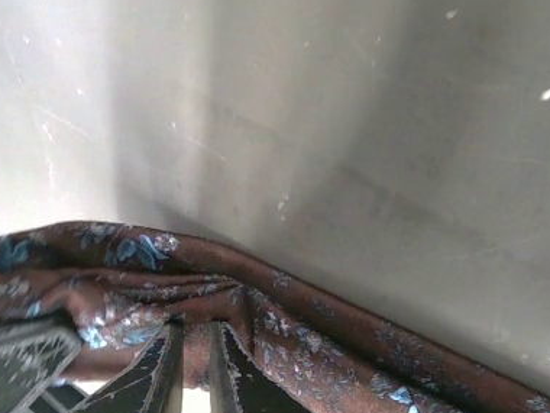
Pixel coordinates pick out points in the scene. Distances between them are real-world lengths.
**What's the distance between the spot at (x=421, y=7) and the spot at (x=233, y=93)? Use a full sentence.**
The direct distance between the spot at (x=421, y=7) and the spot at (x=233, y=93) works out to 1.7 inches.

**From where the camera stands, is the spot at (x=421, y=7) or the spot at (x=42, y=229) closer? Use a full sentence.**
In the comparison between the spot at (x=421, y=7) and the spot at (x=42, y=229), the closer to the camera is the spot at (x=421, y=7).

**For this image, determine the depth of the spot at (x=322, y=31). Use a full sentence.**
Along the camera's viewing axis, the spot at (x=322, y=31) is 4.1 inches out.

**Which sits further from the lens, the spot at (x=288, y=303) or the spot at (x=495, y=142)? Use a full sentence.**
Of the spot at (x=495, y=142) and the spot at (x=288, y=303), the more remote from the camera is the spot at (x=288, y=303).

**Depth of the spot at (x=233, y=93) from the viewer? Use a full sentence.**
The camera sees the spot at (x=233, y=93) at a depth of 4.8 inches.

